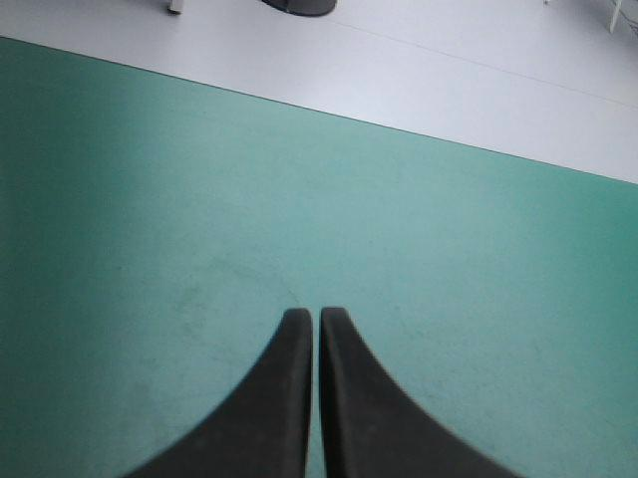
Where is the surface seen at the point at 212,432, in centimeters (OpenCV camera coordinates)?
(-1.4, 3.0, 6.9)

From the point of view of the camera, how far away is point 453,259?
1.652 feet

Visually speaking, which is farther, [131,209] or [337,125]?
[337,125]

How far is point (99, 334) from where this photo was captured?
13.57 inches

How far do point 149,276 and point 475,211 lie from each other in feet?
1.19

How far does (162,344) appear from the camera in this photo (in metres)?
0.36

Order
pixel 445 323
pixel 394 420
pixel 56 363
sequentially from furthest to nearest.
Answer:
1. pixel 445 323
2. pixel 56 363
3. pixel 394 420

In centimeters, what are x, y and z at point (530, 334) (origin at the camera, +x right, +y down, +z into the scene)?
(20.7, 11.5, 47.6)

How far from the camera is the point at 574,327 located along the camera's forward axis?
1.641 feet

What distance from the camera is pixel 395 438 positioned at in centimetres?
6.7

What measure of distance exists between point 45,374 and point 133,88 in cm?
29.0

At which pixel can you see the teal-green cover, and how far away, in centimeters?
(150, 199), 42.3 centimeters

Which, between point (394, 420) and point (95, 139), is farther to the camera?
point (95, 139)

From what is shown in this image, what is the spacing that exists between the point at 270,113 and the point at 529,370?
1.194 ft

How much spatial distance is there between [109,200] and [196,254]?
0.09m

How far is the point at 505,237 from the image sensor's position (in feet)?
1.81

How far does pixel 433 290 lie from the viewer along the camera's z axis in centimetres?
47.0

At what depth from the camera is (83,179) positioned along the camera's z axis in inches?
16.24
